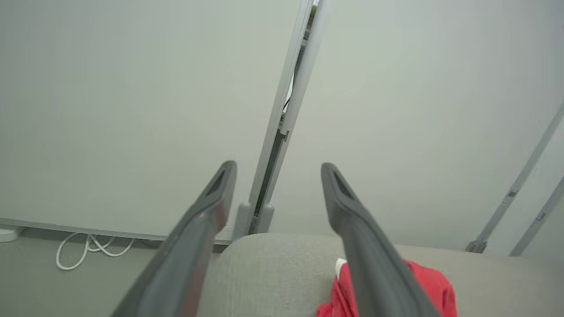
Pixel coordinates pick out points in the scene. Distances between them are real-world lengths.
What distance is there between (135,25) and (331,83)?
0.50 meters

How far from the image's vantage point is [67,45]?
1.507 ft

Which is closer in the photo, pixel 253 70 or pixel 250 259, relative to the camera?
pixel 250 259

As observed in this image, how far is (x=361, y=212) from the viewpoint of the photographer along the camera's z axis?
0.07m

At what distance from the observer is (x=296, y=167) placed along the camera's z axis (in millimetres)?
688

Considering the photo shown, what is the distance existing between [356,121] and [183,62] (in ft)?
1.67

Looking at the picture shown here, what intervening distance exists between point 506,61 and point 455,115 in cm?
23.9

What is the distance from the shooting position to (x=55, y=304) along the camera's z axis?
48.6cm

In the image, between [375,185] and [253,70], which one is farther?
[375,185]

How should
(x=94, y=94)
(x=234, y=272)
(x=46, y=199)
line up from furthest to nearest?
(x=46, y=199)
(x=94, y=94)
(x=234, y=272)

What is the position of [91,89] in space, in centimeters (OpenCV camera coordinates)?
(-45.3, -16.4, 50.1)

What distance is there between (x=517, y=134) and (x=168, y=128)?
4.116 feet

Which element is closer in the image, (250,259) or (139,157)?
(250,259)

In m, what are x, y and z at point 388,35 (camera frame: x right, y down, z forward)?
(0.299, -0.337, 0.583)

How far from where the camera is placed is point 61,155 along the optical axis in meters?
0.54

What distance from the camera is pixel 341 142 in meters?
0.68

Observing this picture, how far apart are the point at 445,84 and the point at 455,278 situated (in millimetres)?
571

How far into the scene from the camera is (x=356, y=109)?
0.65m

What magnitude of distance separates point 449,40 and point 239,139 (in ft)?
2.25

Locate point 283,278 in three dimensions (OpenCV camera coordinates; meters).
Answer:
(0.005, 0.183, 0.325)

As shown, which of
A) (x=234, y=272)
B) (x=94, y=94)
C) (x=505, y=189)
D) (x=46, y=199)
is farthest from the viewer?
(x=505, y=189)

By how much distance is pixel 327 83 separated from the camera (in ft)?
1.99

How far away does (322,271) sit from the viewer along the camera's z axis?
34.7 cm
